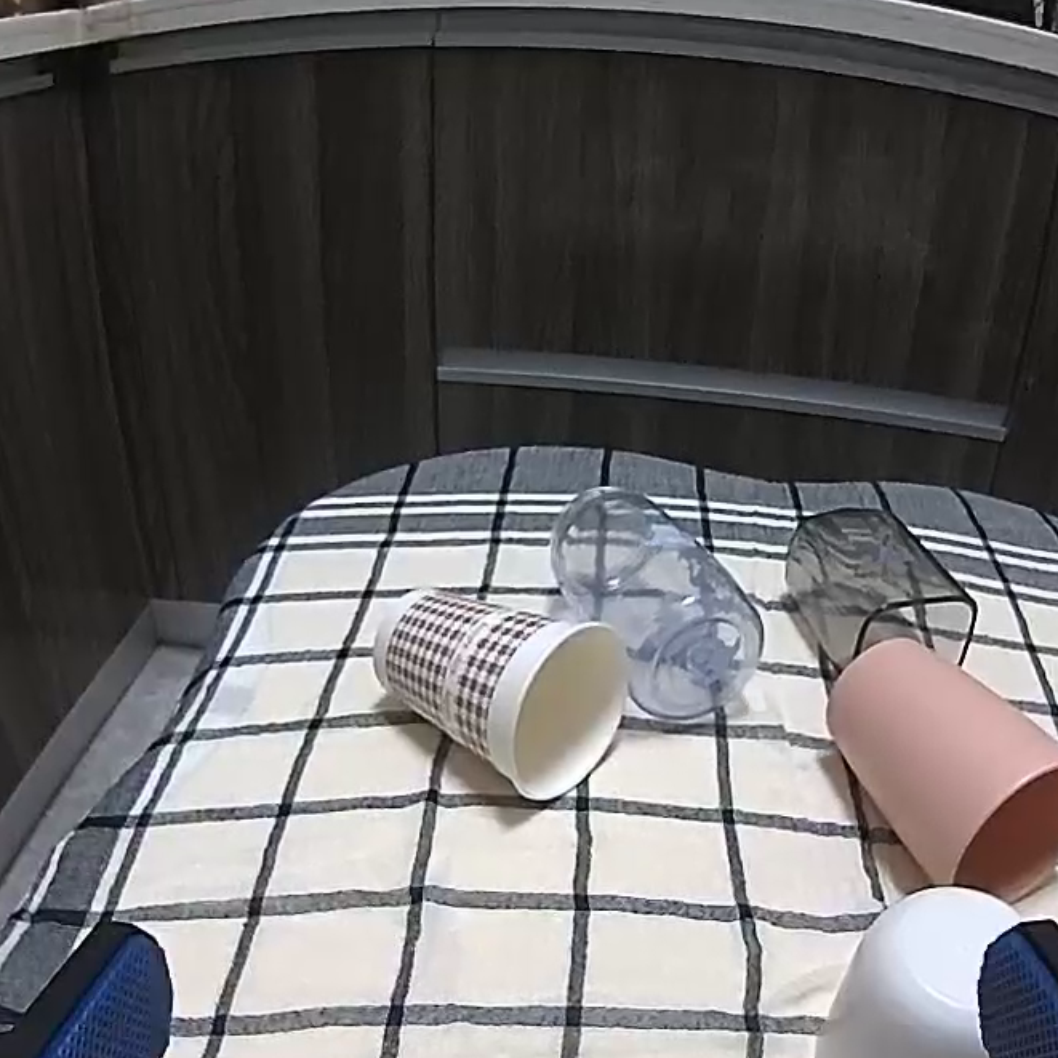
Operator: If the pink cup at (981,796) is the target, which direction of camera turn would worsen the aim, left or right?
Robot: Left.
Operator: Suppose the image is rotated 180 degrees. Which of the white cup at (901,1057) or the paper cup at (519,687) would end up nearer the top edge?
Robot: The white cup.
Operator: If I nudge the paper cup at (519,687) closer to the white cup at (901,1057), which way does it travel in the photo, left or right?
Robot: Right.
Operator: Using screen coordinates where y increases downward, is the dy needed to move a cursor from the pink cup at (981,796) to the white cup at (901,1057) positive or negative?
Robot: Positive.
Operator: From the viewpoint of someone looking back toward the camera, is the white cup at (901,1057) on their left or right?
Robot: Left.
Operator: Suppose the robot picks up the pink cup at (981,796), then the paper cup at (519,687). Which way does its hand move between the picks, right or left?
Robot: Left.
